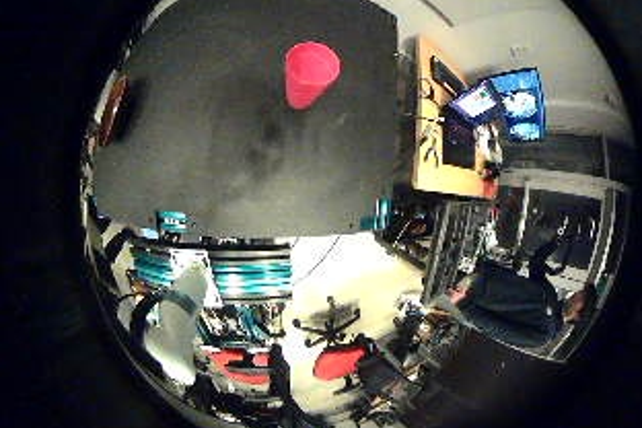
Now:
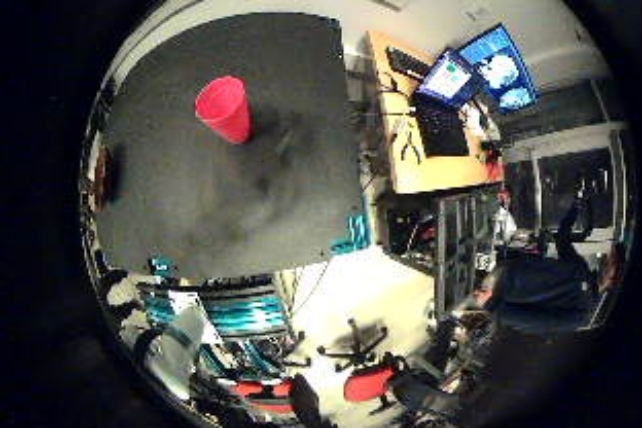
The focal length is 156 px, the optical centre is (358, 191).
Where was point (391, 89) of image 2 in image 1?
[428, 96]
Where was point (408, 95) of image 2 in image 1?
[439, 105]
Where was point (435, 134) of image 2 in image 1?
[452, 145]
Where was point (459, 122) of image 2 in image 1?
[472, 139]
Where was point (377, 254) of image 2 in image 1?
[371, 239]
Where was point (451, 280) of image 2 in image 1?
[440, 271]
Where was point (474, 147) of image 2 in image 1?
[479, 163]
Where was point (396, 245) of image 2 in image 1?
[389, 234]
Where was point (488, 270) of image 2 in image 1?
[467, 273]
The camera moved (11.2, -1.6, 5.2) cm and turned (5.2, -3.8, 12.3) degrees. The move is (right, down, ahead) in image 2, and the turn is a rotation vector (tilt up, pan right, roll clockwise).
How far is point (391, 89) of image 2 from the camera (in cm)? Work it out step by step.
In image 1: (428, 96)
Lens distortion: too large to triangulate
Depth ≈ 48.4 cm
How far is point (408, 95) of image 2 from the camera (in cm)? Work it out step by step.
In image 1: (439, 105)
Lens distortion: too large to triangulate
Depth ≈ 52.1 cm
